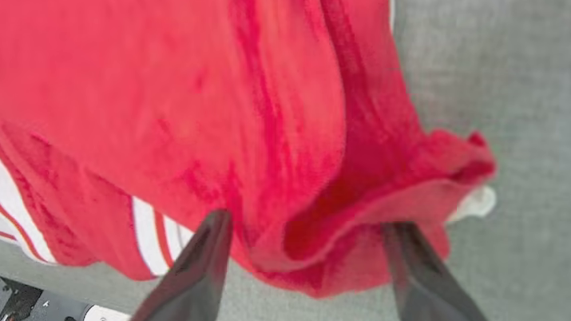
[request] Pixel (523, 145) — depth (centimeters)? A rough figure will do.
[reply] 12 centimeters
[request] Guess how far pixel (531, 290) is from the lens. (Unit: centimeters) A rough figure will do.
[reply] 13 centimeters
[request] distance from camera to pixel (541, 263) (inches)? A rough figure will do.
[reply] 5 inches
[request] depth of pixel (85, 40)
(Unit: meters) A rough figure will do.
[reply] 0.14 meters
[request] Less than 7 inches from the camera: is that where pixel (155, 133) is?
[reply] yes
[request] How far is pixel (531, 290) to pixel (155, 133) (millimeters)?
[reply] 142 millimeters
